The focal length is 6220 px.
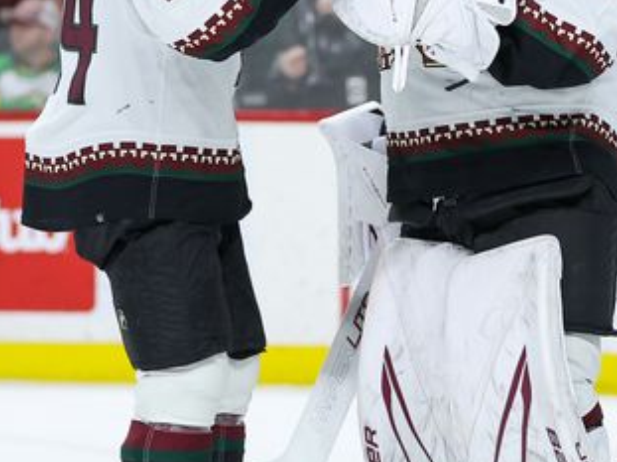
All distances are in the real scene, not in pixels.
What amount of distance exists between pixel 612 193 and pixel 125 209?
0.74 meters

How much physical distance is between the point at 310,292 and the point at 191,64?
8937mm

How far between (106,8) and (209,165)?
0.29m

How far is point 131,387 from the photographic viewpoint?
59.5 ft

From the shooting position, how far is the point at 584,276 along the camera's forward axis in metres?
9.25

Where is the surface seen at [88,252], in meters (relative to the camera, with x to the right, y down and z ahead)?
(-0.34, 0.03, 9.56)

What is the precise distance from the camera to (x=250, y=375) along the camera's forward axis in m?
9.67

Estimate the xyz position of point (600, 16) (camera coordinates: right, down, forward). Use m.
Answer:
(0.42, -0.31, 8.98)

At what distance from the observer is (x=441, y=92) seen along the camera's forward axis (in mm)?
9287

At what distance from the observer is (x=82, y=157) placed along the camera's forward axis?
9352mm

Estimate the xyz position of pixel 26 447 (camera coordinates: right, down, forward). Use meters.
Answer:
(-0.70, 0.53, 15.36)

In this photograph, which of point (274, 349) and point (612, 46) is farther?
point (274, 349)

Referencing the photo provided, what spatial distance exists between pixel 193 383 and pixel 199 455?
122 millimetres

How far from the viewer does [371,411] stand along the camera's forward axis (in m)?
9.43

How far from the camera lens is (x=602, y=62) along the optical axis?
9052mm

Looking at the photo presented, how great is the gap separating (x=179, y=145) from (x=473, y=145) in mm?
448

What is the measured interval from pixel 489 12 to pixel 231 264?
0.88m

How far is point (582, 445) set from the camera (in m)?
9.07

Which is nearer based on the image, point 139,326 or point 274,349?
point 139,326

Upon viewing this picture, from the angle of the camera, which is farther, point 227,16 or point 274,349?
point 274,349

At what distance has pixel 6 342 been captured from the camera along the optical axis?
18740 mm
